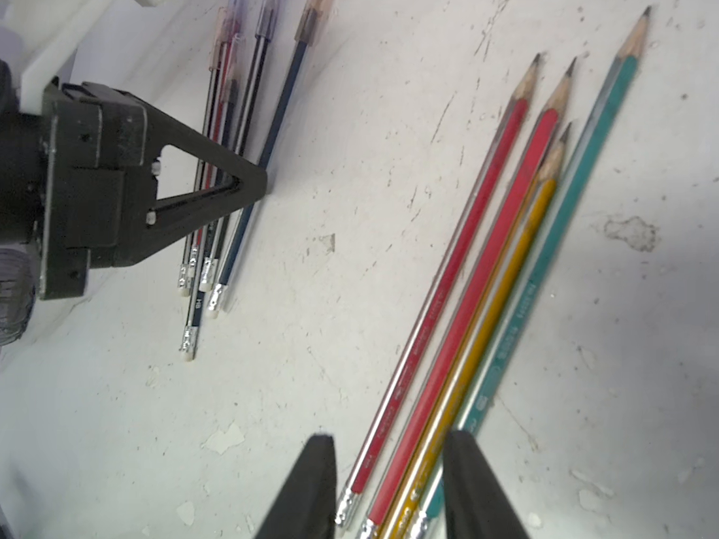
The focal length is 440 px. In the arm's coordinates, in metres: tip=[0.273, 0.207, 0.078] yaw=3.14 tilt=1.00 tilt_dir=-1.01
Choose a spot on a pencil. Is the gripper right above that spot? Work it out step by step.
Pencil: pixel (519, 98)
Where the gripper would land: (513, 427)
Error right in the picture ≈ 0.016 m
Error up in the picture ≈ 0.103 m
Picture right, in the arm's axes = (cos(yaw), sin(yaw)) = (cos(3.14), sin(3.14)) = (-1.000, 0.002)
Picture up, in the arm's axes = (-sin(yaw), cos(yaw)) = (-0.002, -1.000)
Move = error right * picture right + error up * picture up = 0.016 * (-1.000, 0.002) + 0.103 * (-0.002, -1.000) = (-0.016, -0.103) m
Goal = tip + move = (0.273, 0.207) + (-0.016, -0.103) = (0.257, 0.104) m
Length of the move = sqrt((-0.016)^2 + (-0.103)^2) = 0.104 m
Lined up (within 0.02 m)? 0.104 >= 0.02, so no
